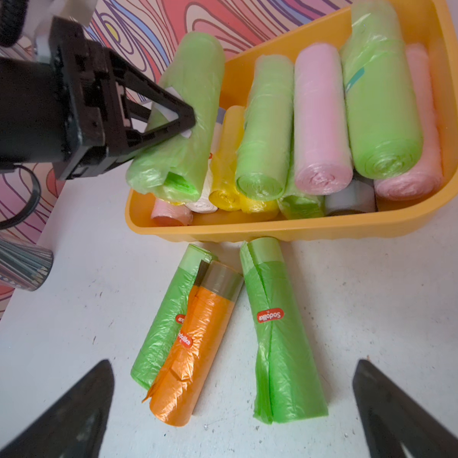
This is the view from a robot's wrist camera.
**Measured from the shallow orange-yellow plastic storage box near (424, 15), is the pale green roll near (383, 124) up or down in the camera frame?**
Down.

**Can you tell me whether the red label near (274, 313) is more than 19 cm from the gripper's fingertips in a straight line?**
No.

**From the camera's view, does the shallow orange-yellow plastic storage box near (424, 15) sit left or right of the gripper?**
Right.

